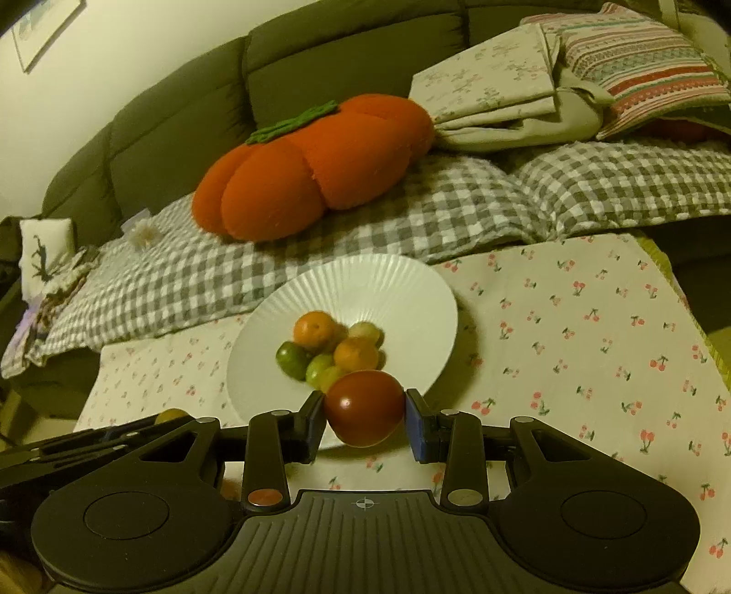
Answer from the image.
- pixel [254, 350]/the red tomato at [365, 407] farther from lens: pixel [254, 350]
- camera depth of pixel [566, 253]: 30 centimetres
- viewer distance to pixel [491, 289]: 32 centimetres
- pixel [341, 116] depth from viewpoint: 37 centimetres
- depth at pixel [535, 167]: 42 centimetres
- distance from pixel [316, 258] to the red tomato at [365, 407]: 29 centimetres
